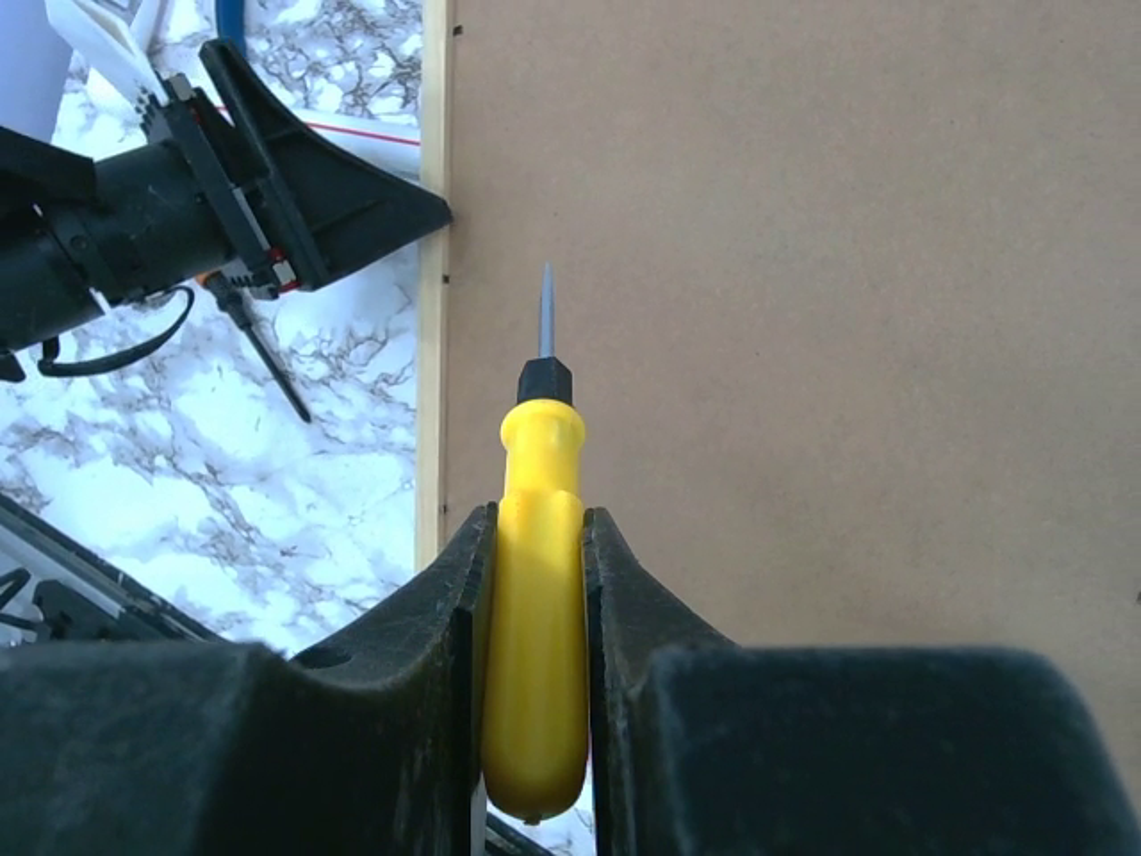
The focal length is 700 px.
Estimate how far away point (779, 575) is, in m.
0.301
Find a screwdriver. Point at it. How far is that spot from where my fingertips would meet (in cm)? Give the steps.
Where the fingertips would meet: pixel (548, 525), depth ≈ 14.9 cm
Screwdriver: pixel (537, 642), depth ≈ 10.7 cm
Forward = object depth - fingertip depth = 10.7 - 14.9 = -4.2 cm
Right of the fingertips ≈ 0.0 cm
Down from the fingertips ≈ 1.3 cm
Straight-line distance = sqrt(forward^2 + right^2 + down^2) = sqrt((-4.2)^2 + 0.0^2 + 1.3^2) = 4.4 cm
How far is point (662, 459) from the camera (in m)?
0.322
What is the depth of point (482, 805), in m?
0.098
